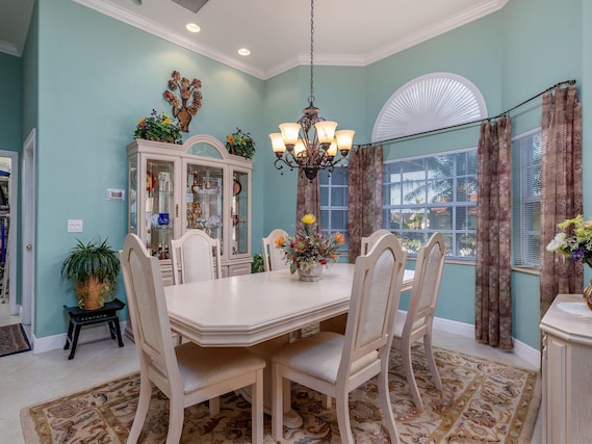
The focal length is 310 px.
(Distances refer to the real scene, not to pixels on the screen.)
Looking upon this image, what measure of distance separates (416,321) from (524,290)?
1456mm

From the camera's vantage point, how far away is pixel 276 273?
2.73m

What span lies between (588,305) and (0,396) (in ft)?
11.8

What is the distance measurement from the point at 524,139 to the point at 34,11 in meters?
4.90

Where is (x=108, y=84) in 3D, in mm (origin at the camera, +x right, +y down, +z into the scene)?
(-1997, -1461, 3310)

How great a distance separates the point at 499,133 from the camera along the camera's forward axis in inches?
120

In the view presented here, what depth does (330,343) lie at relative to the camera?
1.84 metres

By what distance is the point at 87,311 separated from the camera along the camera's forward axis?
2874 millimetres

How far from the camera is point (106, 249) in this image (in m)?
3.08

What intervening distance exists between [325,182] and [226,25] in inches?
89.1

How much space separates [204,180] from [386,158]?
7.66 ft

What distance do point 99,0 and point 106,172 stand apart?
69.0 inches

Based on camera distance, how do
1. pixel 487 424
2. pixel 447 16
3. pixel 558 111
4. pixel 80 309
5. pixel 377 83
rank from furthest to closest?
1. pixel 377 83
2. pixel 447 16
3. pixel 80 309
4. pixel 558 111
5. pixel 487 424

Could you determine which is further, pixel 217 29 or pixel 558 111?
pixel 217 29

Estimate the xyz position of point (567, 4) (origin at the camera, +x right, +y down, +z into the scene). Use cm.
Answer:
(209, -168, 244)

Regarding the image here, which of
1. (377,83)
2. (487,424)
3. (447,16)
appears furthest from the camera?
(377,83)

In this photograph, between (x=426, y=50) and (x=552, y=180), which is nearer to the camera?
(x=552, y=180)

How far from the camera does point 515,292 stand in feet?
9.84

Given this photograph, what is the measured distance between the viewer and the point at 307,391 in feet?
7.38

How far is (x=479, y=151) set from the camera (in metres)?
3.19

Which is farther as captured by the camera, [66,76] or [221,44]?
[221,44]

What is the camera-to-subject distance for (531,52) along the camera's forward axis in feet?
9.22

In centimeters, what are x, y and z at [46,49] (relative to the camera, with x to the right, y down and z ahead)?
(-234, -161, 290)
